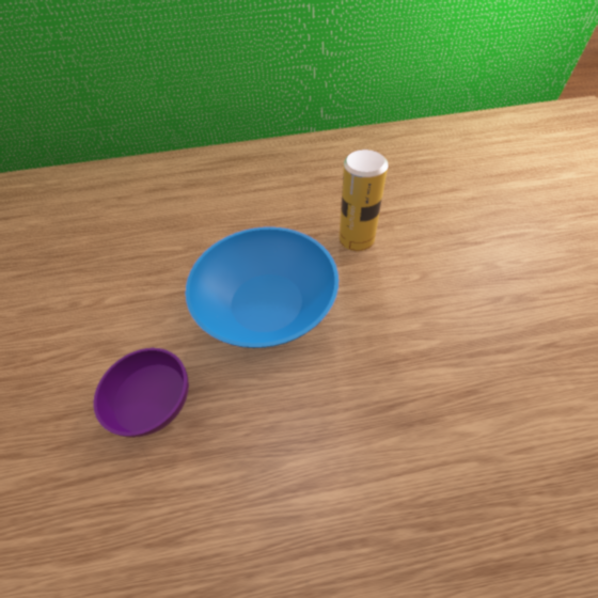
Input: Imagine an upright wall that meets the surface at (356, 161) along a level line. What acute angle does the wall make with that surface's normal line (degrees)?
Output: 0 degrees
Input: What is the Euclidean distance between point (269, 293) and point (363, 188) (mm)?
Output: 178 millimeters
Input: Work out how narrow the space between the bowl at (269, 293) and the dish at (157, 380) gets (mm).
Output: 42 millimeters
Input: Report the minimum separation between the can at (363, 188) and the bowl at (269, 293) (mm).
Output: 53 millimeters
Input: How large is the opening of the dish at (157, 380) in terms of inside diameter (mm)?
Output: 91 millimeters
